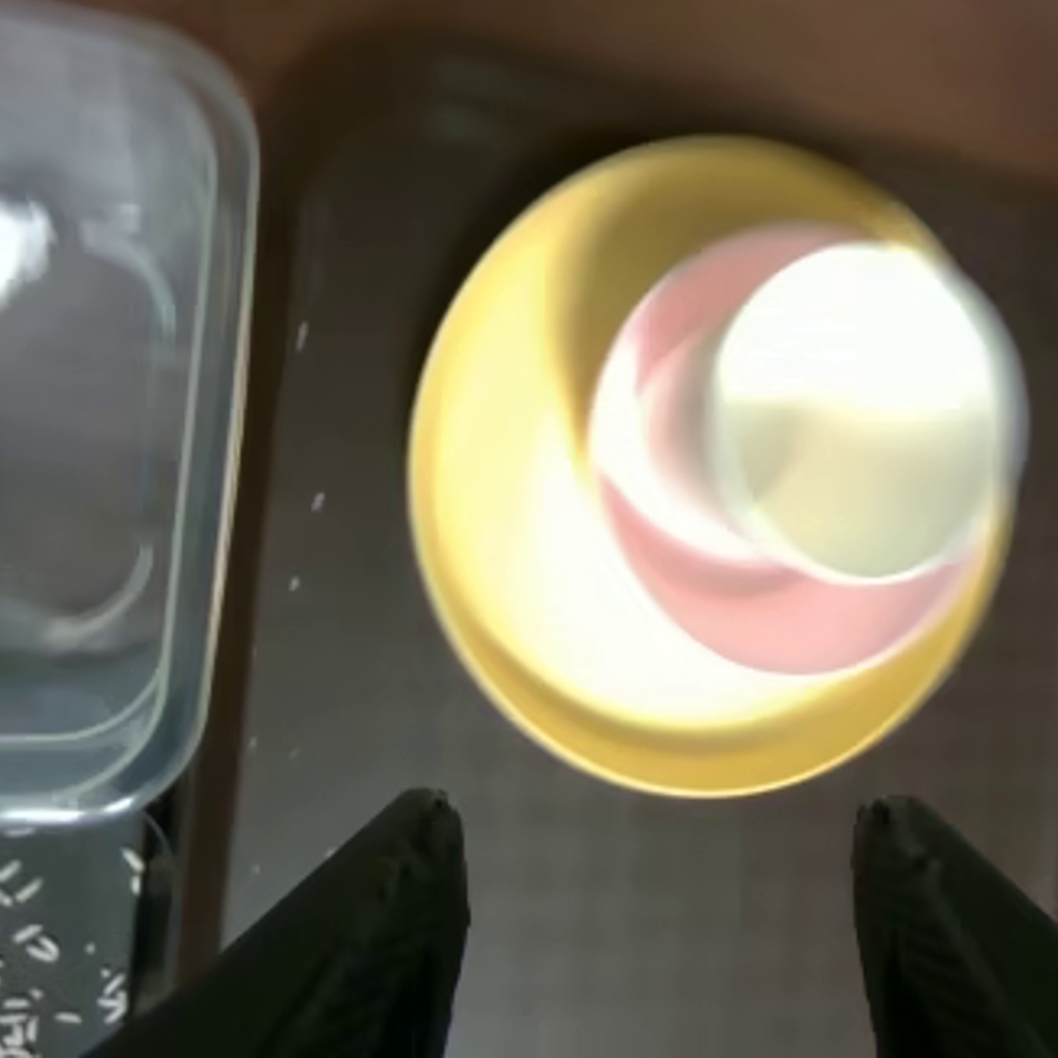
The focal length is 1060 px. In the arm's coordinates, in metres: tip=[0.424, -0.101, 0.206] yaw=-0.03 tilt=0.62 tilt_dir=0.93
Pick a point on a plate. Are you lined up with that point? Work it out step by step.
Plate: at (666, 718)
Spot straight below the gripper: (364, 626)
Error right in the picture ≈ 0.087 m
Error up in the picture ≈ -0.029 m
Picture right, in the arm's axes = (cos(yaw), sin(yaw)) = (cos(-0.03), sin(-0.03)) = (1.000, -0.030)
Picture up, in the arm's axes = (-sin(yaw), cos(yaw)) = (0.030, 1.000)
Move = error right × picture right + error up × picture up = 0.087 × (1.000, -0.030) + (-0.029) × (0.030, 1.000) = (0.086, -0.032) m
Target = tip + move = (0.424, -0.101) + (0.086, -0.032) = (0.510, -0.133) m
Length of the move = √(0.086² + (-0.032)²) = 0.092 m
Lined up (within 0.02 m)? 0.092 ≥ 0.02, so no
